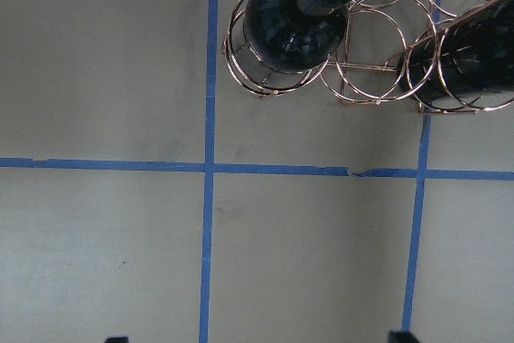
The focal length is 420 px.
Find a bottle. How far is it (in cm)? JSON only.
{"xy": [296, 14], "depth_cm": 25.9}
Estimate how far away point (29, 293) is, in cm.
47.7
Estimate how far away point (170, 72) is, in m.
0.45
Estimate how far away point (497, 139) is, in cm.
47.1
